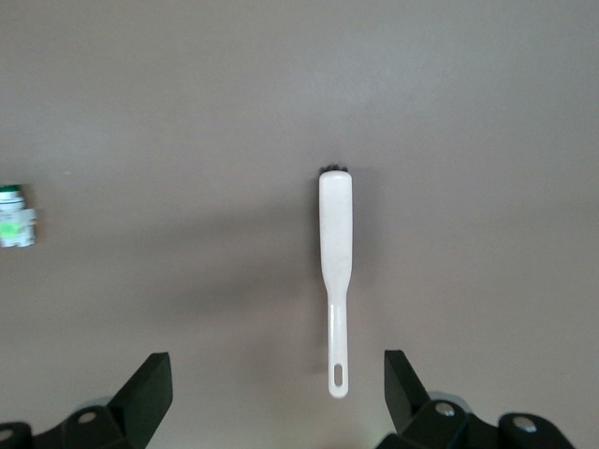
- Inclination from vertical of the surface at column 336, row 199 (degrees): 88
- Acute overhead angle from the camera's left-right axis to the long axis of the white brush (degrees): 88
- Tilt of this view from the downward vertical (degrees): 14
